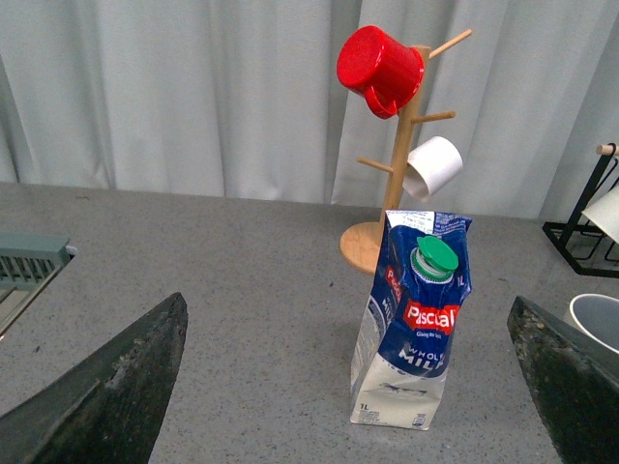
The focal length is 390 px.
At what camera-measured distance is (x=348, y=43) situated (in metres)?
0.412

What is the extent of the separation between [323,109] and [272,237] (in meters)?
0.219

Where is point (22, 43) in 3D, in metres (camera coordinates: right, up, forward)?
(-0.433, 0.294, 0.581)

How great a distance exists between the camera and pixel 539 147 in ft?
2.102

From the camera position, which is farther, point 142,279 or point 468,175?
point 468,175

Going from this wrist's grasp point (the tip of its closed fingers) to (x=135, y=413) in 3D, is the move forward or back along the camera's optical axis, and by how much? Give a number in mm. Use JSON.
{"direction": "back", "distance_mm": 26}

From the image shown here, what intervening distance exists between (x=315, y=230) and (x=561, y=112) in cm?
43.3

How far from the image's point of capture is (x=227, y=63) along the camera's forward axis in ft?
1.958

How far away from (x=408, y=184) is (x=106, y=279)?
0.439m

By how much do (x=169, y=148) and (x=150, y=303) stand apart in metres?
0.304

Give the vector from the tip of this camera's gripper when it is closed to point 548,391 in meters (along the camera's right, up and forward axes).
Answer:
(0.043, -0.015, -0.017)

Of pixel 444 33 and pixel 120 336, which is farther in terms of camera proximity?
pixel 444 33

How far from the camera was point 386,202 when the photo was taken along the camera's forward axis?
547 mm

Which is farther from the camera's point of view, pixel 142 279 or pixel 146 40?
pixel 146 40

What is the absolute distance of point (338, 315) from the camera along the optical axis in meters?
0.479

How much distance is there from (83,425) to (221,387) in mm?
350

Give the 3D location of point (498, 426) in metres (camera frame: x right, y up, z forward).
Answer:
(0.183, -0.182, 0.369)

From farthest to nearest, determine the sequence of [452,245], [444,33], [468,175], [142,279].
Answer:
[468,175] > [444,33] > [142,279] > [452,245]

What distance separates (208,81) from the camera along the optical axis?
602mm

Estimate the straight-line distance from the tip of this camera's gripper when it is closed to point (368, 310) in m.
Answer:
0.269

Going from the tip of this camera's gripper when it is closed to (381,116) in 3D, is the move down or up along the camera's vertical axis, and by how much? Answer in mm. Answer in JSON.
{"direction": "up", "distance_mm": 149}

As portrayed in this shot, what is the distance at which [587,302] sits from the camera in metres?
0.391

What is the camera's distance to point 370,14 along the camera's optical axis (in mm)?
538

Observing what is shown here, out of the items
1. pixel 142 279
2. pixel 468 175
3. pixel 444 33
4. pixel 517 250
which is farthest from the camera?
pixel 468 175

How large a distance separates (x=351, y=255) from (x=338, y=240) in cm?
5.6

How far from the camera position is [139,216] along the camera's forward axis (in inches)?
25.30

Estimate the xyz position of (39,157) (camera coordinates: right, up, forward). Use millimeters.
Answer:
(-480, 145, 682)
